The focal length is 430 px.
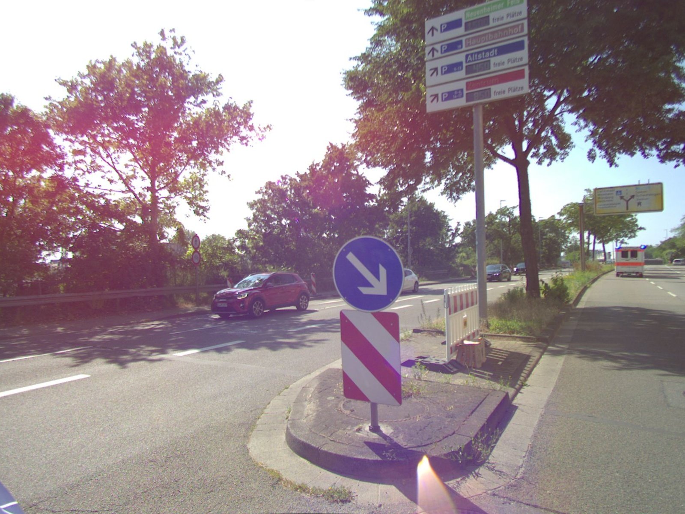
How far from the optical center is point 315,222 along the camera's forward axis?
28649 millimetres

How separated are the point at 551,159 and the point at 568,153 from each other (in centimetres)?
272

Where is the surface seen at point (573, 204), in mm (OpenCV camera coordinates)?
(24784, -5474, 48051)

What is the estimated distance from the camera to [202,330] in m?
12.2

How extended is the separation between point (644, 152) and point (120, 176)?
21301mm

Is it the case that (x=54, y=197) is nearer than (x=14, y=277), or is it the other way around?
(x=14, y=277)

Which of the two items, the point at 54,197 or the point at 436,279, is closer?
the point at 54,197

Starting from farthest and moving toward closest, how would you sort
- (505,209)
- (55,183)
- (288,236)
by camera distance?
1. (505,209)
2. (288,236)
3. (55,183)

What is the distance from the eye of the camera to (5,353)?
8766 millimetres

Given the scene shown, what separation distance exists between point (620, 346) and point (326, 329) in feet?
20.6

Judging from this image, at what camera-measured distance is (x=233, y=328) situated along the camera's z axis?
1209 centimetres

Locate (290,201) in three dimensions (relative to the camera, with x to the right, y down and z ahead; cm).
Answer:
(-370, -386, 3004)

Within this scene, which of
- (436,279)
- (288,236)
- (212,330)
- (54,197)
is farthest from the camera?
(436,279)

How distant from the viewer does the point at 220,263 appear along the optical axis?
22.5 meters

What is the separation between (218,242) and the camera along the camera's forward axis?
23380 mm

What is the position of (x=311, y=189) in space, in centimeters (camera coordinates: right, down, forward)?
(-231, -481, 3098)

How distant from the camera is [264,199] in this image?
98.7ft

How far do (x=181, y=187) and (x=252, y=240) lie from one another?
18.2 feet

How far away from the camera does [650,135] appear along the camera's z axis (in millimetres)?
11614

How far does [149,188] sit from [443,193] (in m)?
13.7

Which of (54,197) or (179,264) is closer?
(54,197)

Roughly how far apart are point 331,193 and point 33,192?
18730 mm

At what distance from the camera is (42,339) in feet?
36.0
